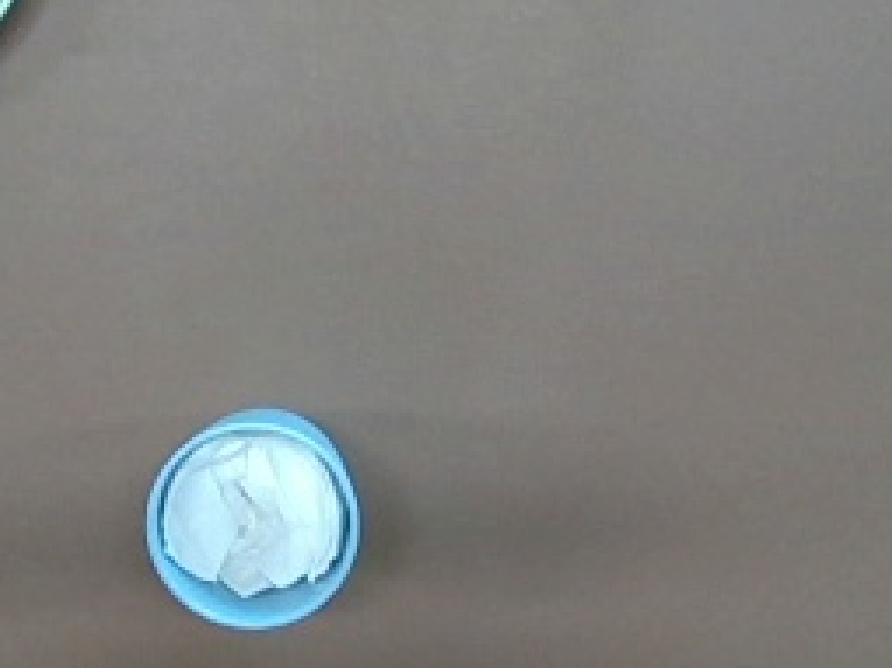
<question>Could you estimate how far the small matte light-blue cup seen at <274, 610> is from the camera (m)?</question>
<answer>0.516 meters</answer>
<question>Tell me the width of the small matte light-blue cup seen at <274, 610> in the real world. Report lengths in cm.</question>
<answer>8.2 centimeters</answer>
